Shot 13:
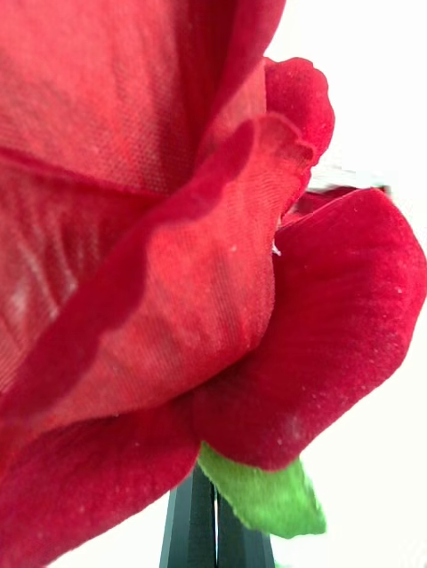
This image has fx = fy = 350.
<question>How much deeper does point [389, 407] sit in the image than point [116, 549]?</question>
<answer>around 5.3 centimeters</answer>
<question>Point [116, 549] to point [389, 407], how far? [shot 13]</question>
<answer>around 31.3 centimeters</answer>
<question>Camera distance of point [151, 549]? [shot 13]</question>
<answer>around 33.4 centimeters</answer>
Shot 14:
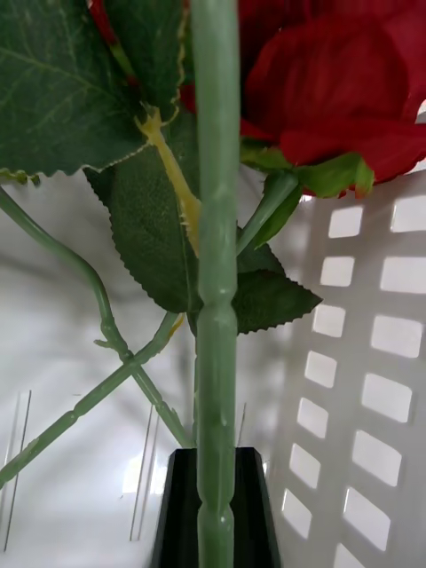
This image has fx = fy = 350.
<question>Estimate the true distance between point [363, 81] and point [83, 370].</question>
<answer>around 15.2 centimeters</answer>
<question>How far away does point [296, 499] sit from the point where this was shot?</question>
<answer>around 17.3 centimeters</answer>
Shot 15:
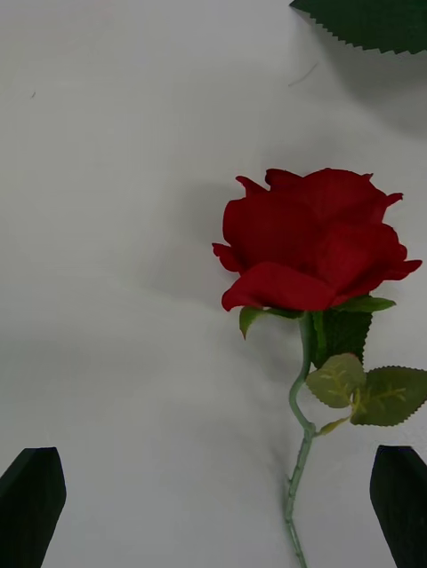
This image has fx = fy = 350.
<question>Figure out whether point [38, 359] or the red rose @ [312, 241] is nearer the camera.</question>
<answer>the red rose @ [312, 241]</answer>
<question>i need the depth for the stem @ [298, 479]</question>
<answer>around 24.5 centimeters</answer>
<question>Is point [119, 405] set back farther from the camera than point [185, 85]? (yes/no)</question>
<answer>yes</answer>
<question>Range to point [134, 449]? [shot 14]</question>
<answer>around 16.7 centimeters</answer>
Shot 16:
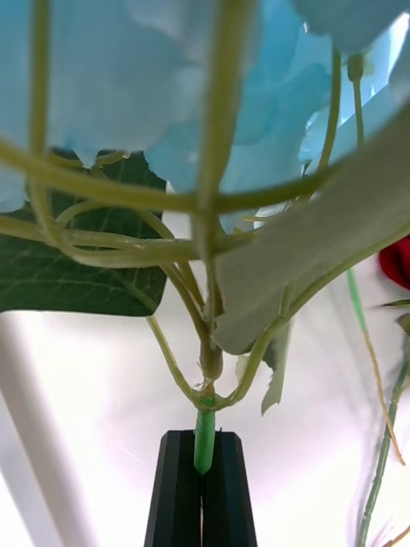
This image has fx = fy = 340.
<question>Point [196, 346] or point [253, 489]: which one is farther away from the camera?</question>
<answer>point [253, 489]</answer>
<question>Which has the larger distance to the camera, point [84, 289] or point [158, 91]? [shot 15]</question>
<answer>point [84, 289]</answer>
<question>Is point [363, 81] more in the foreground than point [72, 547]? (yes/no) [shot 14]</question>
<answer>yes</answer>
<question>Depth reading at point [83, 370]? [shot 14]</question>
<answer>around 15.8 centimeters</answer>
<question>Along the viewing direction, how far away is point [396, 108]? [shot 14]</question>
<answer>around 9.6 centimeters</answer>
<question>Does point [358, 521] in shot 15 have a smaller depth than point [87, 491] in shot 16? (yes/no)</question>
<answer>no</answer>
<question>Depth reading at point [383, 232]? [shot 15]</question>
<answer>around 13.7 centimeters</answer>
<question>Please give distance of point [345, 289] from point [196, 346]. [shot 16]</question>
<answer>around 11.1 centimeters</answer>
